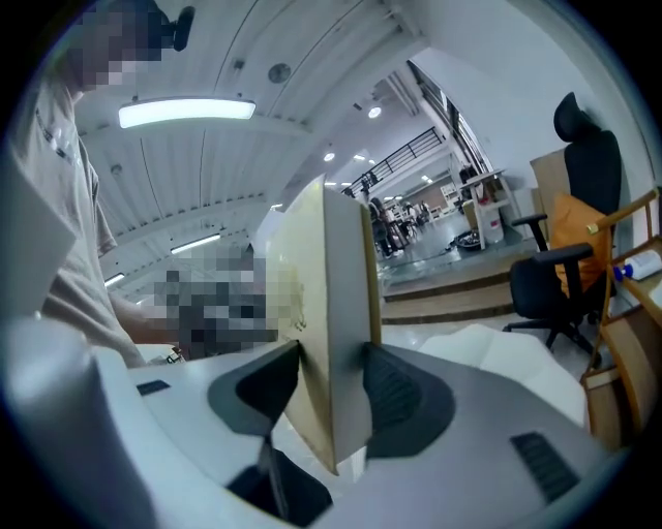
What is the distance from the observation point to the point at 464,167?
131.37 inches

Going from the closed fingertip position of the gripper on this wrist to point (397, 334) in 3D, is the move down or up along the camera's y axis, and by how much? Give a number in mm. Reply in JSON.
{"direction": "down", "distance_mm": 612}

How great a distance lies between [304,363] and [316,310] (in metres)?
0.043

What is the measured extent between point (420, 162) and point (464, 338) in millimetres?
6555

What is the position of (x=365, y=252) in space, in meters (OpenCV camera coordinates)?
(0.021, -0.009, 0.102)

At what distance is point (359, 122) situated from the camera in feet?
14.510

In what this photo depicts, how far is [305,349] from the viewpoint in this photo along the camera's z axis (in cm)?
9.8

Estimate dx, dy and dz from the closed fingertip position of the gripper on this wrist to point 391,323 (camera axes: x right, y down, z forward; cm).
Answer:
(63.1, 57.4, 149.3)

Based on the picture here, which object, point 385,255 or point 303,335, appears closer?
point 303,335

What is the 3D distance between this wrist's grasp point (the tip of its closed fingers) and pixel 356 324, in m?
0.030

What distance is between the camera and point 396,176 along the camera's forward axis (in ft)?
18.489

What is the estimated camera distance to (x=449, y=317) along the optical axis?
3.790 ft

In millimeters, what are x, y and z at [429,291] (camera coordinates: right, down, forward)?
(1027, 270, 1521)

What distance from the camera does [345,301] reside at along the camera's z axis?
0.302ft

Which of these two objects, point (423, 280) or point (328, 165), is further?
point (328, 165)

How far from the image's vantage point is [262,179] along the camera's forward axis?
2.682 metres

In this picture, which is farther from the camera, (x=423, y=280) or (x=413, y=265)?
(x=413, y=265)

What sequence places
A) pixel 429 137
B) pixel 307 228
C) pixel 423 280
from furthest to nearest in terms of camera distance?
1. pixel 429 137
2. pixel 423 280
3. pixel 307 228

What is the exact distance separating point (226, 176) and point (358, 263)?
3.046 meters

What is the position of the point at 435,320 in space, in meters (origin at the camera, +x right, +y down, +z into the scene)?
(0.934, 0.498, 1.250)

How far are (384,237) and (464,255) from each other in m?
1.896

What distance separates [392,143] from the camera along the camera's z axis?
4919 mm

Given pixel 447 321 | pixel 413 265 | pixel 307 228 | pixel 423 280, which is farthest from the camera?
pixel 413 265

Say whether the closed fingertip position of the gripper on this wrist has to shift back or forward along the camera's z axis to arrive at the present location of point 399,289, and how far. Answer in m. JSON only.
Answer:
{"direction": "forward", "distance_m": 1.758}

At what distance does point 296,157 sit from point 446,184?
5354 mm

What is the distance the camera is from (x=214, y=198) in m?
2.384

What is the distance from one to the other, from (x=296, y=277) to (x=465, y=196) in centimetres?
633.2
